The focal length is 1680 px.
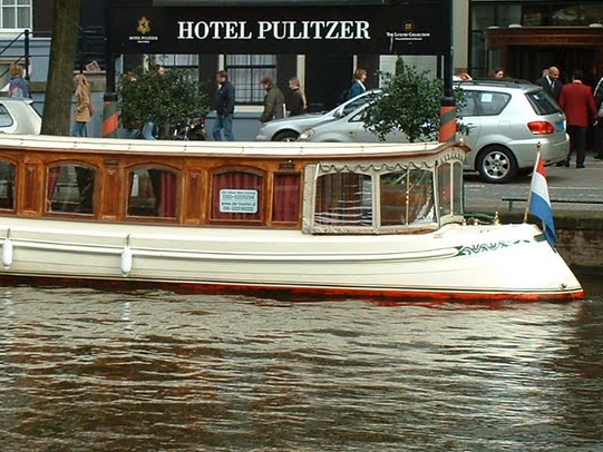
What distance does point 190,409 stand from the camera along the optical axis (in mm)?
13532

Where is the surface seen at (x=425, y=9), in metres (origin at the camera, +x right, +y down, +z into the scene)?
(1.89, -3.31, 25.80)

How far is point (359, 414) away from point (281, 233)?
647cm

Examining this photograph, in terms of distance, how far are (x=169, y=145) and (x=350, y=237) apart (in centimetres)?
242

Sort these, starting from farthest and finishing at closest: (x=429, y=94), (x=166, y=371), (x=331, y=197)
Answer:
(x=429, y=94) > (x=331, y=197) > (x=166, y=371)

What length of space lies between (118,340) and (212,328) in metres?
1.19

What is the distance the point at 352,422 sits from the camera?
1317cm

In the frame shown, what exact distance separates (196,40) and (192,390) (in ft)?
45.6

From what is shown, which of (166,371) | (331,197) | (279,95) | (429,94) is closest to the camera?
(166,371)

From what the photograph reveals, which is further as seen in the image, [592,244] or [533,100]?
[533,100]

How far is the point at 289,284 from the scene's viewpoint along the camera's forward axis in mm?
19668

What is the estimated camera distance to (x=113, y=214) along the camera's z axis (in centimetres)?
2012

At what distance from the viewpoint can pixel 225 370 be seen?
50.0ft

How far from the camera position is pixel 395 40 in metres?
26.1

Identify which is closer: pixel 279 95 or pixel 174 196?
pixel 174 196

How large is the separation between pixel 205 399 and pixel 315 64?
2552 cm

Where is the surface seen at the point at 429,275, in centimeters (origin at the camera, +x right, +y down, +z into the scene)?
(146, 57, 1939)

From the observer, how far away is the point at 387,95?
2604 centimetres

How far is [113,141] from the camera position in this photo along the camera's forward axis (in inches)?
795

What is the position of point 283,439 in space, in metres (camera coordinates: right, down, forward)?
(-0.13, 1.59, 12.58)

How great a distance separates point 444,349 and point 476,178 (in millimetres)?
12753

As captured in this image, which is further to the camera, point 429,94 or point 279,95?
point 279,95

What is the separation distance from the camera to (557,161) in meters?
28.9
